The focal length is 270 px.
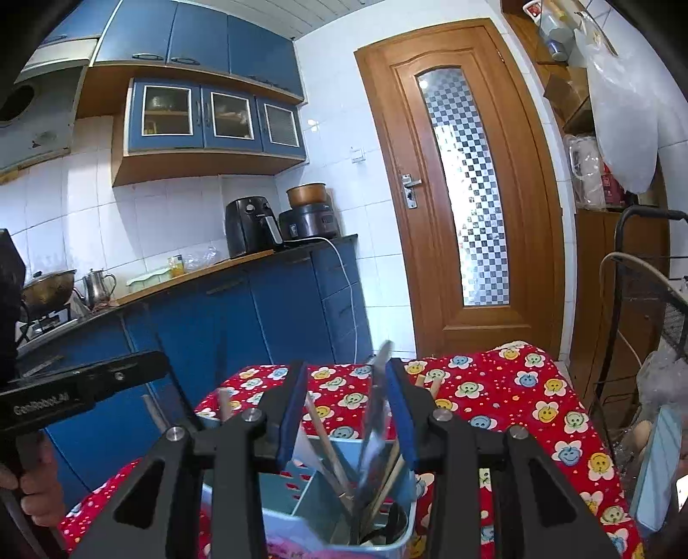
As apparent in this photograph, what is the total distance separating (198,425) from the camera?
189 millimetres

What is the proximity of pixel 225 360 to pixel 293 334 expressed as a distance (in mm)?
345

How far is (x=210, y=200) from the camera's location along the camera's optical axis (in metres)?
1.235

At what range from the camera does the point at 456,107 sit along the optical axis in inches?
37.98

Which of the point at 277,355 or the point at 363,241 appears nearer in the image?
the point at 277,355

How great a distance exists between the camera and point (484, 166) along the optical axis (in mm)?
1013

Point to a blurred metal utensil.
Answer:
(376, 409)

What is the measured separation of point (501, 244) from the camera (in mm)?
1095

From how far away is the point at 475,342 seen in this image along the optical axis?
128.7cm

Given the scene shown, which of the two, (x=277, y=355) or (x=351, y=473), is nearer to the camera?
(x=351, y=473)

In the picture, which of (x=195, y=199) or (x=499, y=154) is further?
(x=195, y=199)

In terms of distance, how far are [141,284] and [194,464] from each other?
1.130 meters

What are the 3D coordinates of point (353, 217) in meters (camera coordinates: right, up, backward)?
(0.050, 0.466, -1.460)

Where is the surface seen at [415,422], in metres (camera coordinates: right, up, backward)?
(0.023, -0.040, -0.076)

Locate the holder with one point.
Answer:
(327, 516)

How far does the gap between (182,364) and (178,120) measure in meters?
0.979

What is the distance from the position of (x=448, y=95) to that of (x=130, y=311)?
5.155ft

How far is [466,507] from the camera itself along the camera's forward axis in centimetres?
4.0

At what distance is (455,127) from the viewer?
1.011 metres
